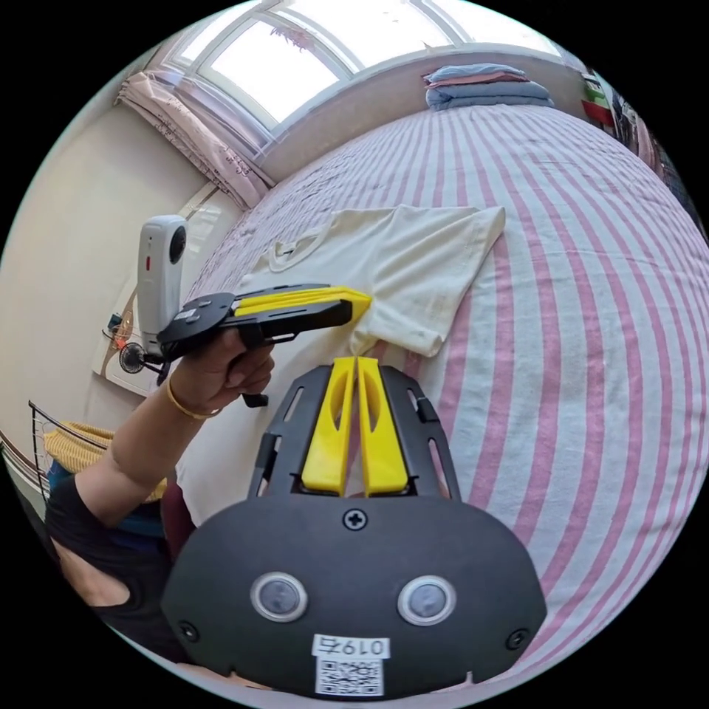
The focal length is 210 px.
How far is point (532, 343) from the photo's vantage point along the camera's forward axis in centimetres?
13.4

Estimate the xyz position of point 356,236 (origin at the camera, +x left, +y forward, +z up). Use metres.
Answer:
(0.000, 0.336, 0.222)

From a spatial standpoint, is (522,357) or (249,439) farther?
(249,439)

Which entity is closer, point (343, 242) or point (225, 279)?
point (343, 242)

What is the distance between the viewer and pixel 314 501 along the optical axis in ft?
0.158

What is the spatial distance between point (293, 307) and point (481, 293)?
0.176 m

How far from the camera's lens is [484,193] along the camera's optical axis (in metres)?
0.218

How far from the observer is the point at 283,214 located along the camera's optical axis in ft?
2.586

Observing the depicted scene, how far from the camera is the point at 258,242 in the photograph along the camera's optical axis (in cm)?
82.0

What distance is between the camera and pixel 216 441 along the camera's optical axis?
348 mm

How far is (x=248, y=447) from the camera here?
0.281 meters

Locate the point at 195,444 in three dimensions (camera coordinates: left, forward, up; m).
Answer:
(0.410, 0.406, -0.214)

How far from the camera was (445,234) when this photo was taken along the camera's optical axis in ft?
0.710

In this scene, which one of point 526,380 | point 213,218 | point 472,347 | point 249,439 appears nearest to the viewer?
point 526,380

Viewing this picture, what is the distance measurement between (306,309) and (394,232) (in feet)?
0.690

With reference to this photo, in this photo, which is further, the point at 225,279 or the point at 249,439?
the point at 225,279

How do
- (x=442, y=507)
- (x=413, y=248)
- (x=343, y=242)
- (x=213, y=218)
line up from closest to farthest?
(x=442, y=507) < (x=413, y=248) < (x=343, y=242) < (x=213, y=218)

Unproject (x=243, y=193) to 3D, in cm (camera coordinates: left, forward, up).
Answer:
(117.5, 153.9, 172.9)

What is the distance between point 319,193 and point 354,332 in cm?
74.6

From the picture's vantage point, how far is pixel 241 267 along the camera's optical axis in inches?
31.55

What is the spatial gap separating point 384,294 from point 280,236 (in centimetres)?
62.4

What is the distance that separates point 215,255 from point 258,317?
2105 millimetres

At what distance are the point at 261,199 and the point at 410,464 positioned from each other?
254.5 centimetres
